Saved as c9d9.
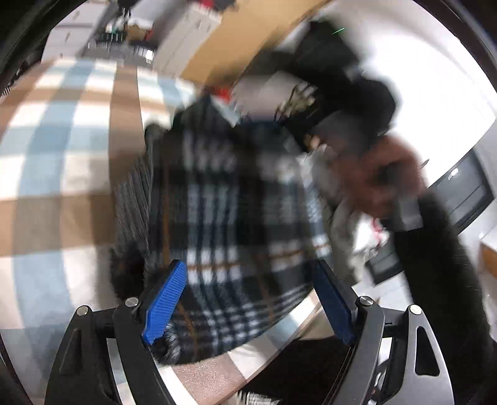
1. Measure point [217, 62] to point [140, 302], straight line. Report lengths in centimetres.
Around 219.5 cm
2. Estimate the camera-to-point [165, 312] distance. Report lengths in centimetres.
Around 8.1 cm
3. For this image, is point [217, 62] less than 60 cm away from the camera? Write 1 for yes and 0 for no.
0
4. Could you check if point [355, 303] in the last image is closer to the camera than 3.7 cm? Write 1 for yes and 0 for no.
0
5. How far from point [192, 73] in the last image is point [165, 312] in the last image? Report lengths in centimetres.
Around 214.3 cm
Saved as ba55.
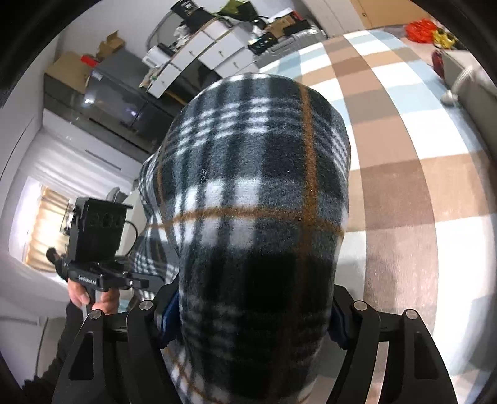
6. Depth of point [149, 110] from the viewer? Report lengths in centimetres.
Around 145.4 cm
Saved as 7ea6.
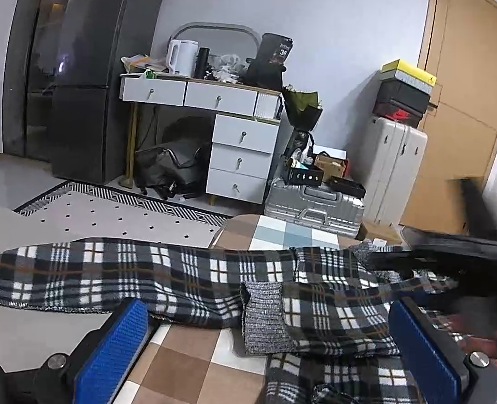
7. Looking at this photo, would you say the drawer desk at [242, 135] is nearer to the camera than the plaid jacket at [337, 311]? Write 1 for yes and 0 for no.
0
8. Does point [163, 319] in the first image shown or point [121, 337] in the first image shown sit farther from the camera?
Point [163, 319] in the first image shown
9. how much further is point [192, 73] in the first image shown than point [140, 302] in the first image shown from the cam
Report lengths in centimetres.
Around 145.8 cm
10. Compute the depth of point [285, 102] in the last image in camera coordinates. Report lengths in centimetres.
Around 151.5 cm
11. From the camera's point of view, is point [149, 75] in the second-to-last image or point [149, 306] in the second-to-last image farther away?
Point [149, 75] in the second-to-last image
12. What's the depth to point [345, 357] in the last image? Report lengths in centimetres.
Around 28.9 cm
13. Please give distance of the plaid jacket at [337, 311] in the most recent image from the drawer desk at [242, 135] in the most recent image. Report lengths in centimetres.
Around 116.5 cm
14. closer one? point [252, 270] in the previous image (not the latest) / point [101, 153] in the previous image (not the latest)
Point [252, 270] in the previous image (not the latest)
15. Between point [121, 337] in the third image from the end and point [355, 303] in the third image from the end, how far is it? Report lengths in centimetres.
Around 9.6 cm
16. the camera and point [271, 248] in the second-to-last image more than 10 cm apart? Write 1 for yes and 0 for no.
0
